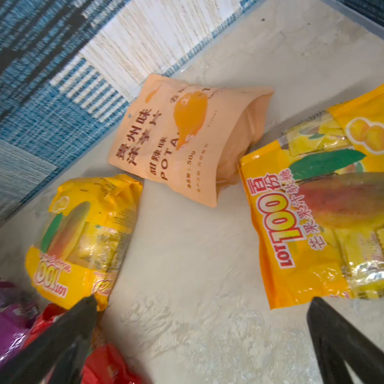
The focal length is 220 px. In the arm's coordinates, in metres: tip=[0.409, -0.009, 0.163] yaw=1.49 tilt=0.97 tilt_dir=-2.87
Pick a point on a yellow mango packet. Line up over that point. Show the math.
Yellow mango packet: pixel (364, 205)
Spot straight below the gripper: (265, 300)
Error right in the image: about 0.090 m
Error up in the image: about 0.062 m
Image right, in the arm's axes = (cos(yaw), sin(yaw)) = (cos(1.49), sin(1.49)) = (0.081, 0.997)
Image up, in the arm's axes = (-sin(yaw), cos(yaw)) = (-0.997, 0.081)
Move = error right * image right + error up * image up = 0.090 * (0.081, 0.997) + 0.062 * (-0.997, 0.081) = (-0.055, 0.095) m
Target = tip + move = (0.409, -0.009) + (-0.055, 0.095) = (0.354, 0.086) m
Length of the move = sqrt((-0.055)^2 + 0.095^2) = 0.110 m
Lined up already (within 0.02 m)? 0.110 >= 0.02, so no
